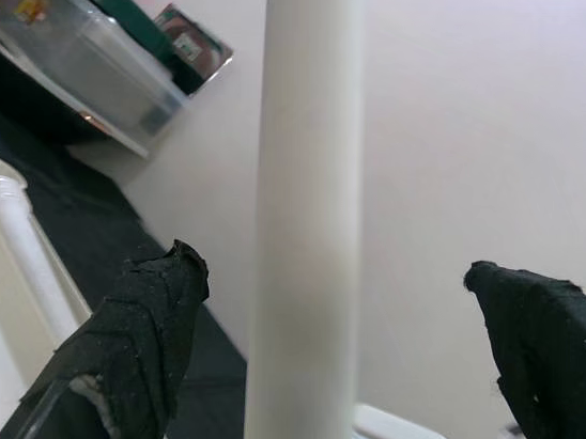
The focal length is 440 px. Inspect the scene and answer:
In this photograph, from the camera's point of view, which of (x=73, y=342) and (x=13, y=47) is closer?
(x=73, y=342)

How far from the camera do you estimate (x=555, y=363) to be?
0.071m

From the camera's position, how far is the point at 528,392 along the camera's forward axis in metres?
0.078

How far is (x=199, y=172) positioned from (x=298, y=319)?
80.7cm

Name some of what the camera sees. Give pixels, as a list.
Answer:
- tube (304,229)

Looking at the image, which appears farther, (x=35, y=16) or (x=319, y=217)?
(x=35, y=16)

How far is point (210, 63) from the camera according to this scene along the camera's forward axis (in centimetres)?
93.7

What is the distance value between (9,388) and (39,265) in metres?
0.110

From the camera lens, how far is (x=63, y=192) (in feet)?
2.173

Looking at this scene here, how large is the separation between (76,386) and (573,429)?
75 millimetres

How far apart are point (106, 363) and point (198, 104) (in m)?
0.923

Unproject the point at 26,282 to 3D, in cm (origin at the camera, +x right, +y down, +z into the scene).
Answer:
(-20.9, 5.0, 35.1)

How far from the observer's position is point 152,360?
0.072 m

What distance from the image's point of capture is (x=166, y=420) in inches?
3.04

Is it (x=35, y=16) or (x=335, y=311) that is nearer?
(x=335, y=311)

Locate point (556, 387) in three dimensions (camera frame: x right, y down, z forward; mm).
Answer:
(45, 28, 71)

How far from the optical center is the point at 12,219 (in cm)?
39.4

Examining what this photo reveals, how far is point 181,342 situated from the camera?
0.277 feet
